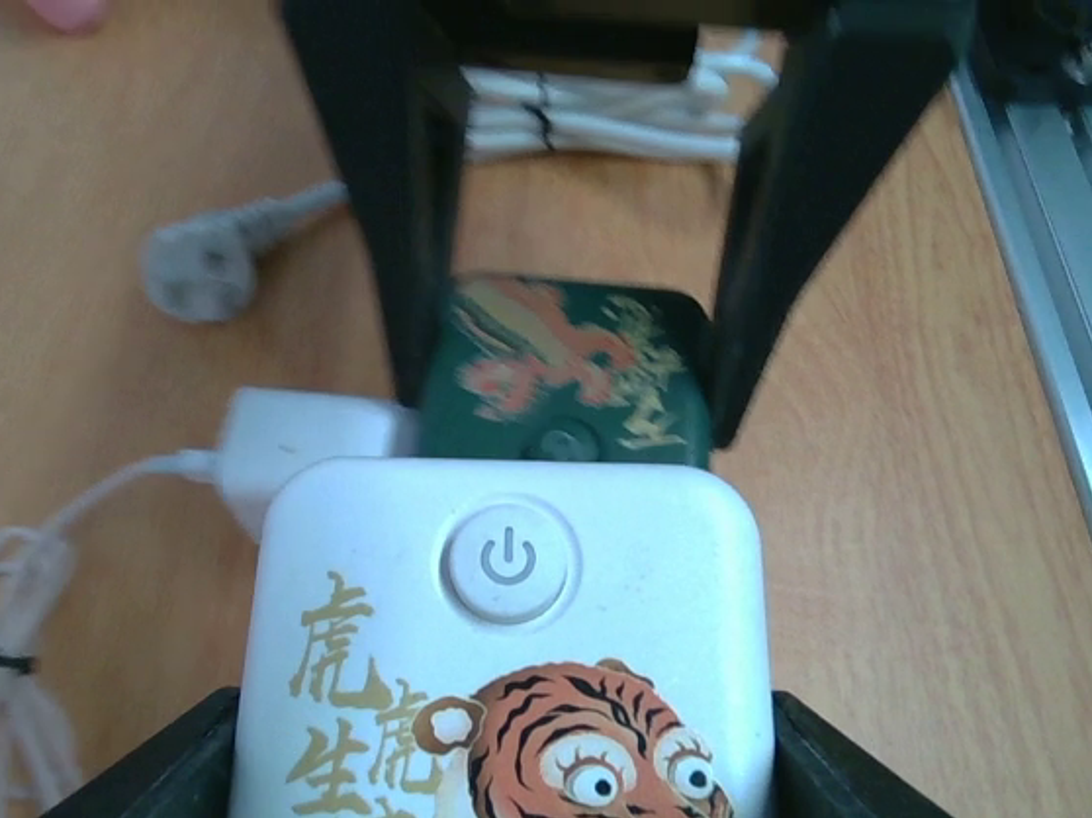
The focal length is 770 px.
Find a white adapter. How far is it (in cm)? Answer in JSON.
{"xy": [276, 431], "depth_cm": 16.2}
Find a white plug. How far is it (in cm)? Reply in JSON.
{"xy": [198, 263], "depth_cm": 24.5}
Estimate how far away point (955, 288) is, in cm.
27.2
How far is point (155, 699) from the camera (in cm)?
20.5
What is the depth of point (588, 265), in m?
0.277
